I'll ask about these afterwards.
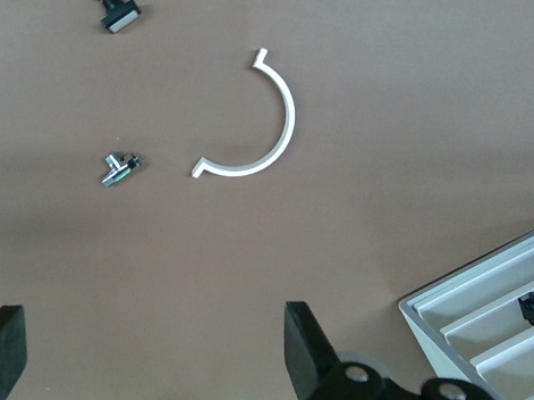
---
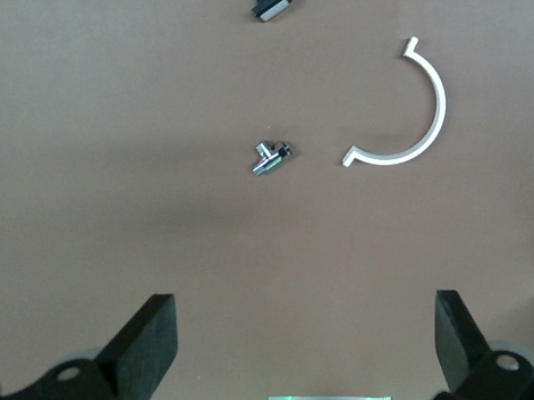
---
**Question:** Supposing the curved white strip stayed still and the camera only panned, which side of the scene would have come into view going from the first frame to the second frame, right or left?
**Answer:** left

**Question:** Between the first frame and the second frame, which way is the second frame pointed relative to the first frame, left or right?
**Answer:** left

